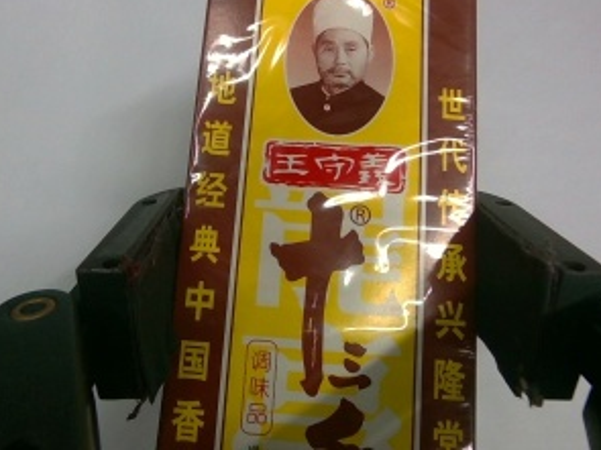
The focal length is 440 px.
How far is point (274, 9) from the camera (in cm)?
8.6
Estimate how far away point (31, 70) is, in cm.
16.2
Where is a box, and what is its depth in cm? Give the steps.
Pixel: (337, 165)
Edges: (186, 205), (471, 205)
Span in pixels = 471 - 186 = 285 px
True span: about 5.1 cm
Depth = focal length * true span / span in pixels = 440 * 5.1 / 285 = 7.9 cm
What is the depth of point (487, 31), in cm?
17.0
